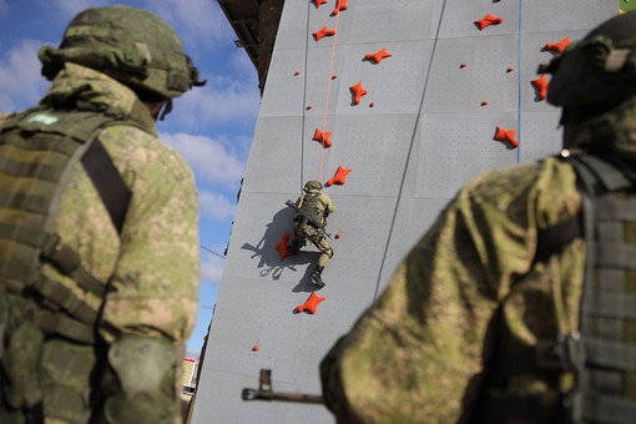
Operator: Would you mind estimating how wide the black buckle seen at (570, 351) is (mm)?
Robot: 42 mm.
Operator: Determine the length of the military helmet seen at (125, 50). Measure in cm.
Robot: 31.6 cm.
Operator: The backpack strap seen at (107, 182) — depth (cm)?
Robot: 144.6 cm.
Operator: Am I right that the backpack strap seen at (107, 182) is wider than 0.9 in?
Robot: Yes.
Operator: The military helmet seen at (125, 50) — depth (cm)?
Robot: 154.6 cm.
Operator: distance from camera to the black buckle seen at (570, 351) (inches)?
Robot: 48.6 in.
